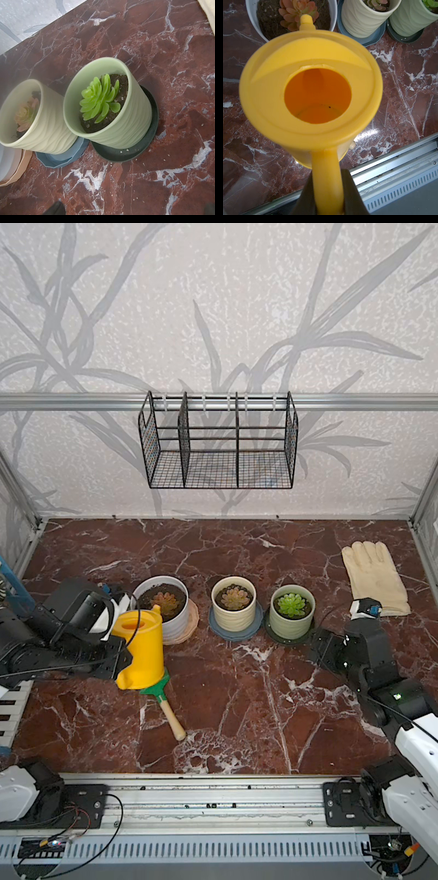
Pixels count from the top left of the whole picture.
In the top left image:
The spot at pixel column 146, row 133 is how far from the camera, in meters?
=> The camera is 0.243 meters from the spot at pixel column 146, row 133.
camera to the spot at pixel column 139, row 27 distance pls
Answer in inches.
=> About 13.6 inches from the camera.
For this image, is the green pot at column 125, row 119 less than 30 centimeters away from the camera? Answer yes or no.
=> Yes.
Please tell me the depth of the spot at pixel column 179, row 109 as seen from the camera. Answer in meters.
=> 0.240 meters, roughly.
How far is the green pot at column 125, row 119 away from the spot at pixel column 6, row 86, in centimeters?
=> They're about 49.2 centimeters apart.
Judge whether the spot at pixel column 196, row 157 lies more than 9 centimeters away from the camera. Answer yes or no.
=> Yes.
